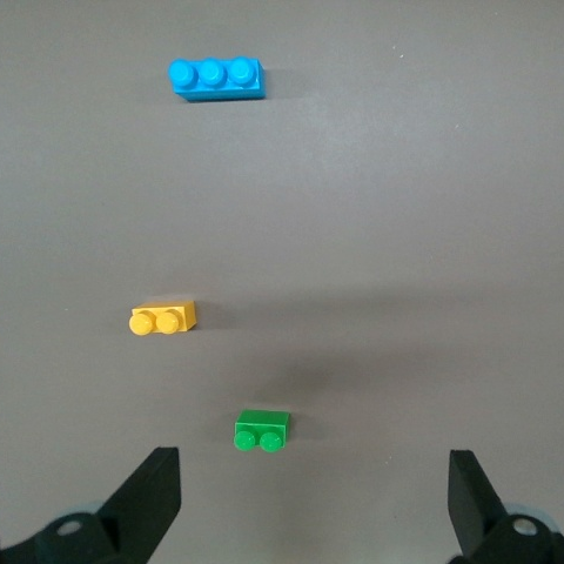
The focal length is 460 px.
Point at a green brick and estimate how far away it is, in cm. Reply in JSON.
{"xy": [260, 429], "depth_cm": 56.0}
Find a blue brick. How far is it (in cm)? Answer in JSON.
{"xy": [215, 80], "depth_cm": 48.1}
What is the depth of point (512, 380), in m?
0.593
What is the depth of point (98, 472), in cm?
61.3
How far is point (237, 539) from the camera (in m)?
0.634
